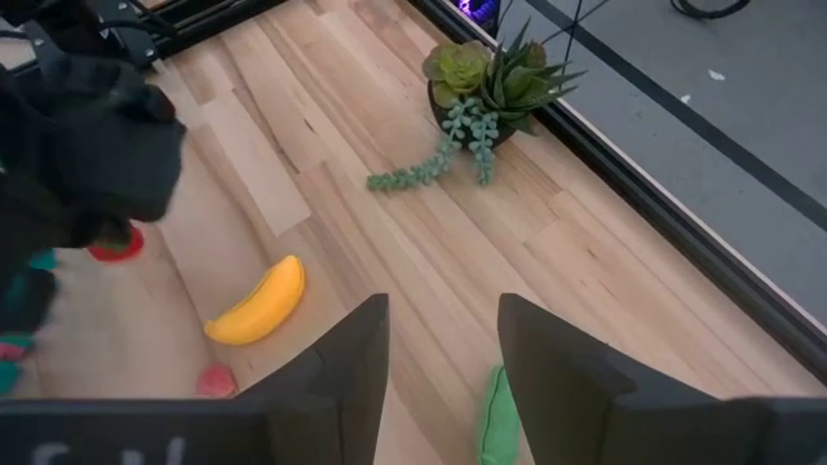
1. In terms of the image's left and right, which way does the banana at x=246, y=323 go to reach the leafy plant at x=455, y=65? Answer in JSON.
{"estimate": "right"}
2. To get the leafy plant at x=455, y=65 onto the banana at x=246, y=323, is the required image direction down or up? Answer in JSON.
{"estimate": "down"}
